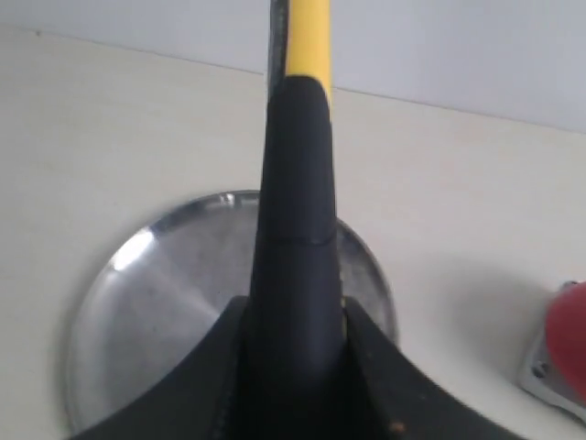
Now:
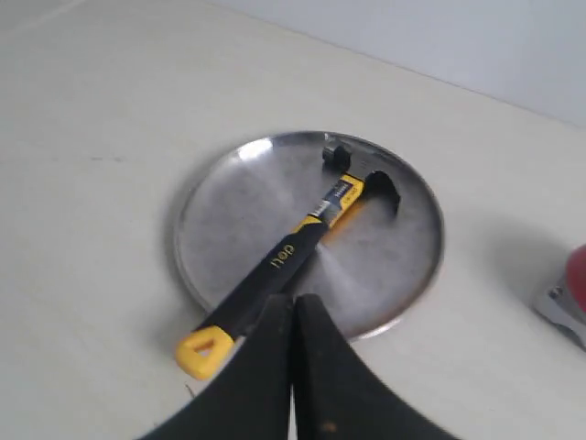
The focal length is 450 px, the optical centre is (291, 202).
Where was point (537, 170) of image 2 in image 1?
[492, 187]
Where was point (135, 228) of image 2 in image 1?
[22, 373]
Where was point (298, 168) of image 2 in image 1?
[214, 245]
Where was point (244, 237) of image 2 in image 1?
[157, 359]
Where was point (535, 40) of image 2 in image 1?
[458, 36]
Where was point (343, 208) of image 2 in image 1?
hidden
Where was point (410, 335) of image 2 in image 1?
out of view
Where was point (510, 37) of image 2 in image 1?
[429, 36]
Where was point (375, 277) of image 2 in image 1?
hidden
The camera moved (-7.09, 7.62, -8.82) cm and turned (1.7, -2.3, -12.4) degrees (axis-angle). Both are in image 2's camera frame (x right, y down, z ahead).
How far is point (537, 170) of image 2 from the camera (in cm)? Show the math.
Same point in image 1: (492, 187)
Lens distortion: small
With the camera's turn undone = (492, 187) rotated by (-1.7, 2.3, 12.4) degrees = (511, 246)
Shift in y = 246 - 170 = 76 px
Pixels from centre = 246 - 202 = 44 px
Depth = (focal length · move down - pixels from centre · move ahead) / shift = (450 · 7.62 - 44 · (-8.82)) / 76 = (3429 - (-388.08)) / 76 = 3817.08 / 76 = 50.2 cm
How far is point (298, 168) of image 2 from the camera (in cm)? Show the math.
Same point in image 1: (214, 245)
Lens distortion: small
With the camera's turn undone = (214, 245) rotated by (-1.7, 2.3, 12.4) degrees = (223, 243)
Shift in x = 223 - 298 = -75 px
Pixels from centre = 223 - 291 = -68 px
Depth = (focal length · move right - pixels from centre · move ahead) / shift = (450 · (-7.09) - (-68) · (-8.82)) / (-75) = (-3190.5 - 599.76) / (-75) = -3790.26 / (-75) = 50.5 cm
